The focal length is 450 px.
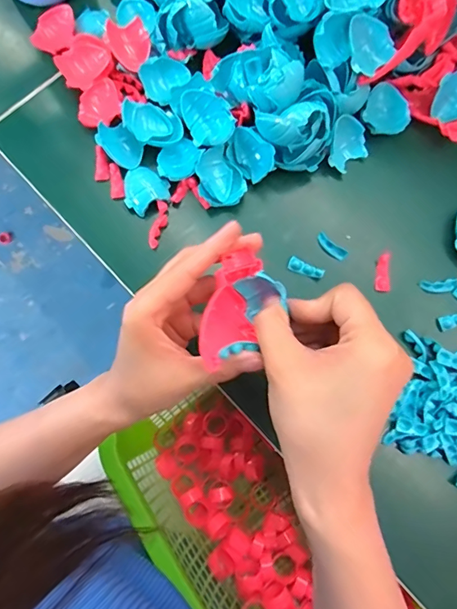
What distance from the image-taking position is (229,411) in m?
0.48

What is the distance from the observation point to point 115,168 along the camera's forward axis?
374 millimetres

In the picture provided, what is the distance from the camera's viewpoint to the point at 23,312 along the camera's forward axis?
1107mm

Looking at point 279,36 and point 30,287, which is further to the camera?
point 30,287

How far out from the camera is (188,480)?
469 millimetres

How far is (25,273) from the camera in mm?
1121

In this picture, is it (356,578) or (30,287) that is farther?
(30,287)

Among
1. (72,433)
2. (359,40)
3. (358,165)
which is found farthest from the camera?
(358,165)

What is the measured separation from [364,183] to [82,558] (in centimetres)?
34.2

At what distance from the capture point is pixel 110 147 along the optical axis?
0.37 metres

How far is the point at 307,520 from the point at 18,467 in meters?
0.20

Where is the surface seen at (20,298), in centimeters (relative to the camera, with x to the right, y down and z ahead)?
(-52.3, -1.8, 111.1)

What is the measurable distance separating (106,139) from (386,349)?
0.28 meters

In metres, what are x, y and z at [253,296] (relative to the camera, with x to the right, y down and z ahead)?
(0.016, -0.006, 0.290)

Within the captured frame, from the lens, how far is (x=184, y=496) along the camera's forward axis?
0.44m

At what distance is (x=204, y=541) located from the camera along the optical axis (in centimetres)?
44.3

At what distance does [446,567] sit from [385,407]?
0.919ft

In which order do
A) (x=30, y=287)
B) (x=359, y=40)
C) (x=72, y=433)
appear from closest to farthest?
(x=72, y=433)
(x=359, y=40)
(x=30, y=287)

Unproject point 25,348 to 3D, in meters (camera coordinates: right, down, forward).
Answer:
(-0.504, 0.106, 1.099)

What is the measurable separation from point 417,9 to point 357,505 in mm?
362

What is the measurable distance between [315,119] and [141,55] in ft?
0.57

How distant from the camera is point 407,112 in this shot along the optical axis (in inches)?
14.95

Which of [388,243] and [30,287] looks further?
[30,287]
